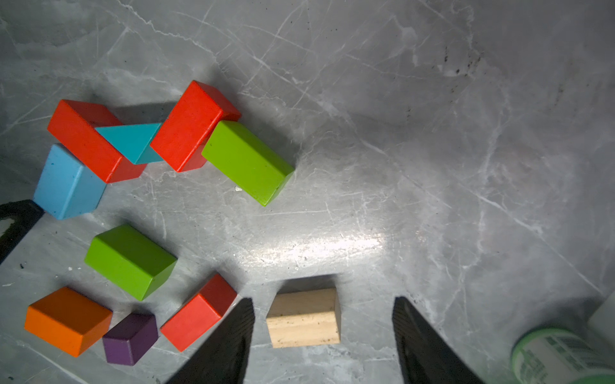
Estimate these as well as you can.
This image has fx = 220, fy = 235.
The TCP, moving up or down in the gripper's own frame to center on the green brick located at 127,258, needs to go 47 millimeters down.
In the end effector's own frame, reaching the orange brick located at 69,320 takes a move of 246 millimeters to the left, 118 millimeters down and 73 millimeters forward.
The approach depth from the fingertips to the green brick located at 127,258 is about 79 millimeters.
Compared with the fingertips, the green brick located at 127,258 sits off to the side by 164 millimeters to the left.
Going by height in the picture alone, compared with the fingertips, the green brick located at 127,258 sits higher.
